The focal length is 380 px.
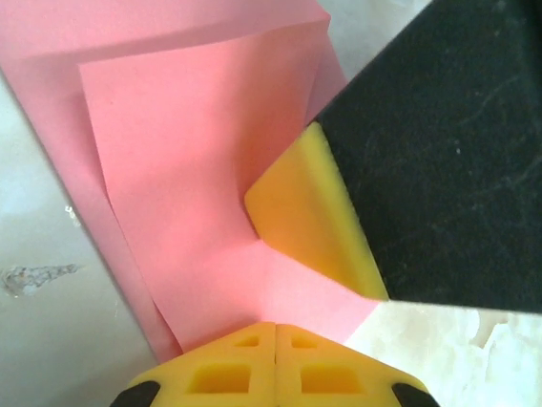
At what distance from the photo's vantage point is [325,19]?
0.408ft

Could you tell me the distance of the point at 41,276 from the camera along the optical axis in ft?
0.229

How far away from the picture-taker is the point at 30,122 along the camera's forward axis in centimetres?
7.1

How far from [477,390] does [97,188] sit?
6.57 inches

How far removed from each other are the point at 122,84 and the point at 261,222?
4.4 centimetres

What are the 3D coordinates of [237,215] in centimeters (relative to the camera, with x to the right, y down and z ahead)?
(-0.9, 0.3, 9.6)

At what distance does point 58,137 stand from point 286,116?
60mm

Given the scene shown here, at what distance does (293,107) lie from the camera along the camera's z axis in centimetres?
11.1

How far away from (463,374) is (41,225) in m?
0.159

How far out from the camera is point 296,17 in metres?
0.116

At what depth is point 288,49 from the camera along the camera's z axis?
11.3 cm

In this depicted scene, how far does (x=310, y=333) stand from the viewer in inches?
3.27

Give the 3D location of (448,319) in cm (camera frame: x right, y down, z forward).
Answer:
(7.1, 4.6, 14.8)

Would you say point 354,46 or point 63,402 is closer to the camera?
point 63,402

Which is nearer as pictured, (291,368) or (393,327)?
(291,368)

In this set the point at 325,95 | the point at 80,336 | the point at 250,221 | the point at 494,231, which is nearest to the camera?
the point at 494,231

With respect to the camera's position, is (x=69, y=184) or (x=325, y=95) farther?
(x=325, y=95)

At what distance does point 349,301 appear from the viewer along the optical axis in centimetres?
11.7

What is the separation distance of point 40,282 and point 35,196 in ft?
0.053

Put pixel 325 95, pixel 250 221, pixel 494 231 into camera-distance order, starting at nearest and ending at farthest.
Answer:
pixel 494 231, pixel 250 221, pixel 325 95

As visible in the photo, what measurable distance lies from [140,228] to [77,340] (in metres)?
0.025

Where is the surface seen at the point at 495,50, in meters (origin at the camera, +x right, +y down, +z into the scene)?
(0.026, -0.018, 0.043)

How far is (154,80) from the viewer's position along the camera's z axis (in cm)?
8.7
